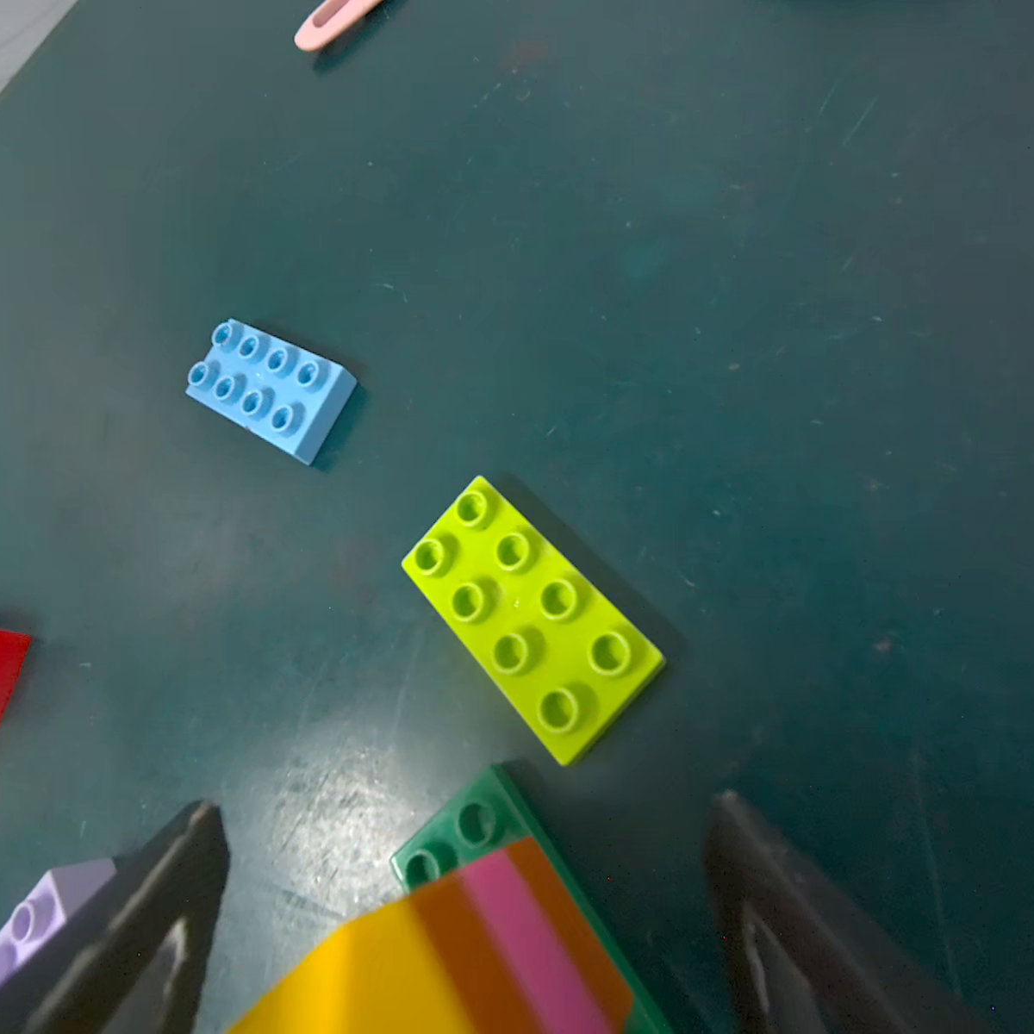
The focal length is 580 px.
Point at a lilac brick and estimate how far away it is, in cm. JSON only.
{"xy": [61, 892], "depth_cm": 15.9}
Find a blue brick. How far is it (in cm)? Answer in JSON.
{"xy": [262, 382], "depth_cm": 20.6}
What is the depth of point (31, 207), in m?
0.36
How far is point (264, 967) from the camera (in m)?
0.15
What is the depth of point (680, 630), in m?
0.14
